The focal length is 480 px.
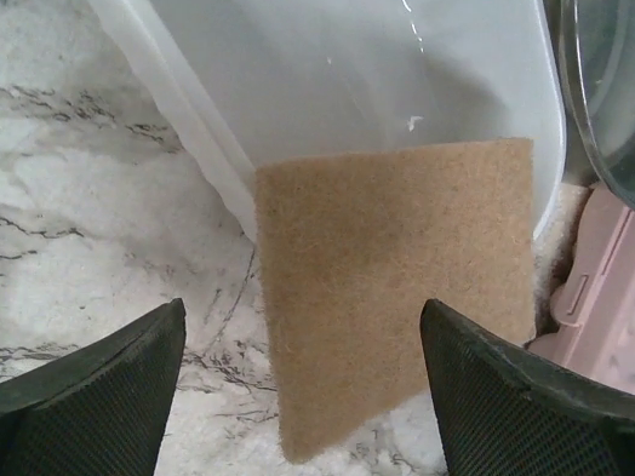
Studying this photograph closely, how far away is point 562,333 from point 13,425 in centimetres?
37.3

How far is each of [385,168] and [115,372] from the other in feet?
0.360

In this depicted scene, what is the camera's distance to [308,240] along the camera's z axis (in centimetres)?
15.0

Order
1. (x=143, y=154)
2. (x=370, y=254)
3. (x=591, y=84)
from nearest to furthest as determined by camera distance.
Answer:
(x=370, y=254), (x=143, y=154), (x=591, y=84)

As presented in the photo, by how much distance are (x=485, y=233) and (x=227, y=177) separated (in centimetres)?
11.7

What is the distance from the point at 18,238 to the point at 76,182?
0.093ft

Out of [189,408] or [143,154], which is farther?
[189,408]

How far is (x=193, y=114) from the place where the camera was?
0.442ft

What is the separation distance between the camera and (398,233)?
0.173 meters

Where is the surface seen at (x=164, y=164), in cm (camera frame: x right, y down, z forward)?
(-6.2, -3.0, 19.4)

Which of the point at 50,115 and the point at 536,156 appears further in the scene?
the point at 536,156

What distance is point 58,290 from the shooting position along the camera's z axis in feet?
0.584

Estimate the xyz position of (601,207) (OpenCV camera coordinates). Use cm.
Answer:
(22.2, -2.3, 37.3)

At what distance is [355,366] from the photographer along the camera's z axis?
6.56 inches

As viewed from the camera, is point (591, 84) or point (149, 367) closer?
point (149, 367)

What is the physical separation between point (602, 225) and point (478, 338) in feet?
1.041

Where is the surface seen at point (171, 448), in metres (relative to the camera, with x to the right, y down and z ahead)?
(-0.068, 0.099, 0.216)

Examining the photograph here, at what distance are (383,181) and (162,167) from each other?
0.090 m

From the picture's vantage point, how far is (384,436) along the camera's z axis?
11.94 inches

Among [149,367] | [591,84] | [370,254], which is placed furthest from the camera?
[591,84]

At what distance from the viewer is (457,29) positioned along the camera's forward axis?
237 millimetres

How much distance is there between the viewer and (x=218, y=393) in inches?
8.90

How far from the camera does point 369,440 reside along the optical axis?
295mm
